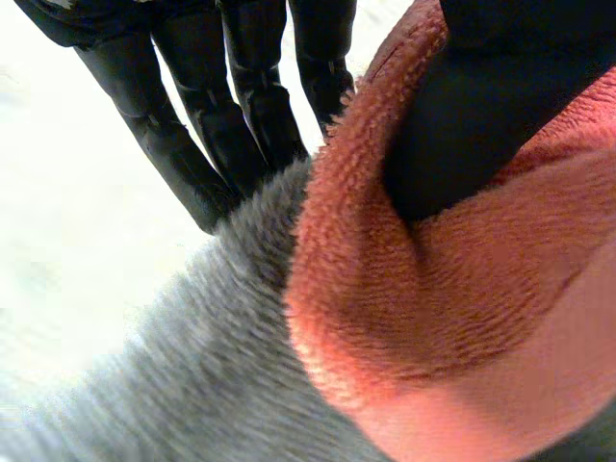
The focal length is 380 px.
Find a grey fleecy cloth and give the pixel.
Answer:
[192, 366]

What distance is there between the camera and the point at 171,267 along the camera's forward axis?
45.9 centimetres

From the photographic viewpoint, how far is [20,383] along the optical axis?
43.1 cm
